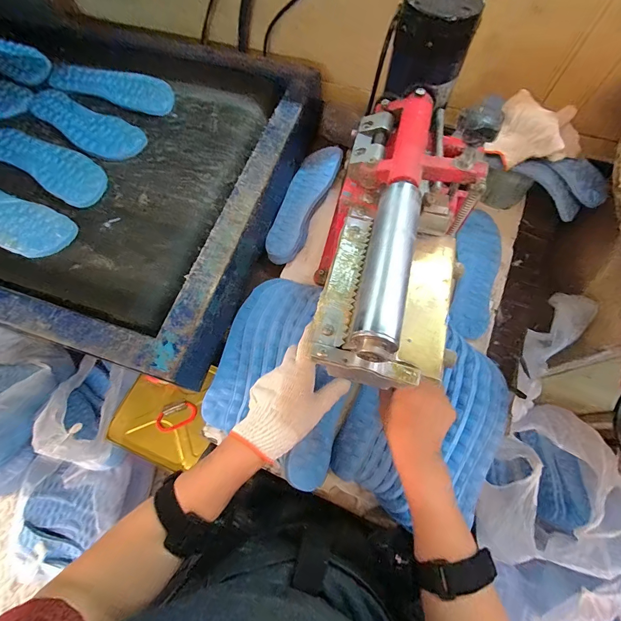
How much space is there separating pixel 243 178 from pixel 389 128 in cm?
23.3

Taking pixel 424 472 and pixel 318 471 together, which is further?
pixel 318 471

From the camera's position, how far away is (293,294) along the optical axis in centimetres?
49.3

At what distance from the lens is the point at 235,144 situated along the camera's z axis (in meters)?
0.545

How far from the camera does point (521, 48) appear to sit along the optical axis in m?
0.495

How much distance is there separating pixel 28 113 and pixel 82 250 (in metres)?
0.344

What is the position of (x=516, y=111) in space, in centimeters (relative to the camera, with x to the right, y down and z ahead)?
(30.1, -29.1, 47.6)

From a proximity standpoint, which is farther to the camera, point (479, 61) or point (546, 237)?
point (546, 237)

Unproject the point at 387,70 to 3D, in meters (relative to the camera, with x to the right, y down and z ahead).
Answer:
(0.102, -0.320, 0.434)

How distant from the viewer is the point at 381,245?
11.24 inches

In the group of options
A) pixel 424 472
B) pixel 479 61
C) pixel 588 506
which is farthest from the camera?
pixel 588 506

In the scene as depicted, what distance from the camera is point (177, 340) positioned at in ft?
1.325

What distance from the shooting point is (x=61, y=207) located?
49.7 centimetres

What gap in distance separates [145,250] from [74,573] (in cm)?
36.2

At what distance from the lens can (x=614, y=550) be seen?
1.927ft

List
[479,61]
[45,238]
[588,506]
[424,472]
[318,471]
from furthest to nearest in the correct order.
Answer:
[588,506] > [479,61] > [45,238] > [318,471] > [424,472]

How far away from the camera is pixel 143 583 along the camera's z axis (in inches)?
11.17

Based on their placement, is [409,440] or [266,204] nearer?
[409,440]

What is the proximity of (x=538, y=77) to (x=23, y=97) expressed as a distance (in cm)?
87.9

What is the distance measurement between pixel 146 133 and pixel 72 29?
334 millimetres

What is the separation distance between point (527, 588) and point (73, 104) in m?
1.230

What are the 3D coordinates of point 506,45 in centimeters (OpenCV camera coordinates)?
(30.0, -40.4, 49.8)

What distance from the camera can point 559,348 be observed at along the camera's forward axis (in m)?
0.553
